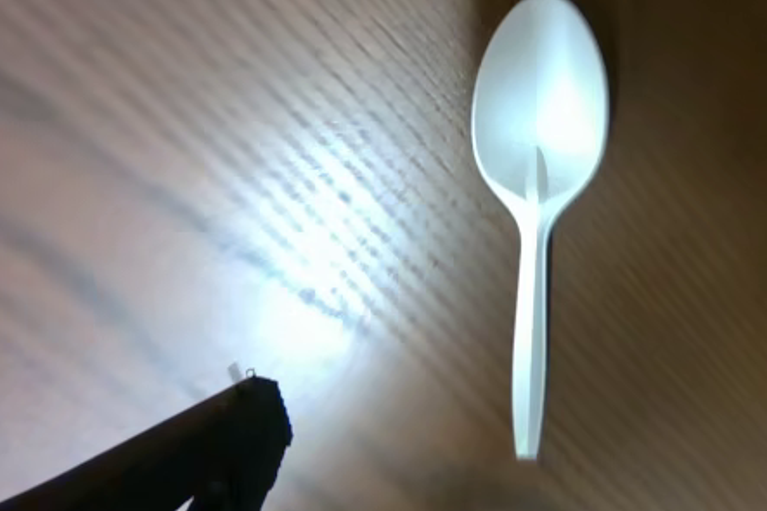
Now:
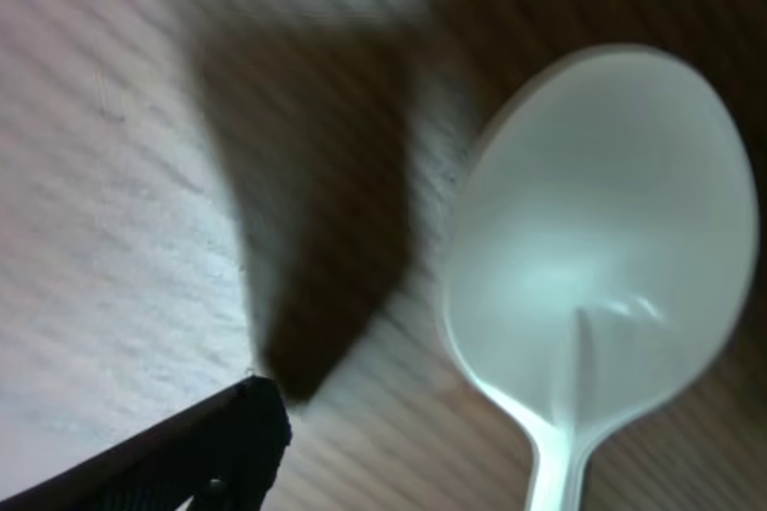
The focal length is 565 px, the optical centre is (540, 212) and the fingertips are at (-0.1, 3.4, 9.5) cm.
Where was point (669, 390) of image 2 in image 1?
[582, 181]
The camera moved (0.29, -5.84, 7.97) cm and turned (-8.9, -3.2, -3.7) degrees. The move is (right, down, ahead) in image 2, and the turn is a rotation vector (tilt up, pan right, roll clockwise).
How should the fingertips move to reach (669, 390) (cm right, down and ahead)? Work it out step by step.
In image 1: (582, 181)
Lens distortion: small
Corrected for the turn = (582, 181) rotated by (8.9, 3.2, 3.7) degrees = (620, 95)
Shift in y = 95 - 390 = -295 px
Pixels from centre = 95 - 212 = -117 px
Depth = (focal length × move down - pixels from centre × move ahead) / shift = (565 × (-5.84) - (-117) × 7.97) / (-295) = (-3299.6 - (-932.49)) / (-295) = -2367.11 / (-295) = 8.0 cm
Right of the camera = (x - centre x) × depth / focal length = (669 - 540) × 8.0 / 565 = 1.8 cm
Down from the camera = (y - centre y) × depth / focal length = (390 - 212) × 8.0 / 565 = 2.5 cm
Offset = (right, down, depth) - fingertips = (1.8, 2.5, 8.0) - (-0.1, 3.4, 9.5) = (1.9, -0.9, -1.5) cm
Is that point where the fingertips would close? maybe
